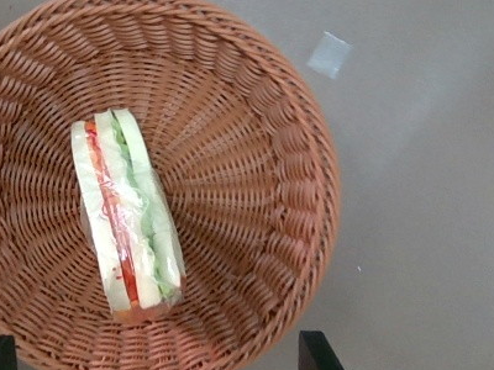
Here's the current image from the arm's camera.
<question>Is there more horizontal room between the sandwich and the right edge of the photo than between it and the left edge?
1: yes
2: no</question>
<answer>1</answer>
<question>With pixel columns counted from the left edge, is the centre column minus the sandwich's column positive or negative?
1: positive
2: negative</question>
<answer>1</answer>
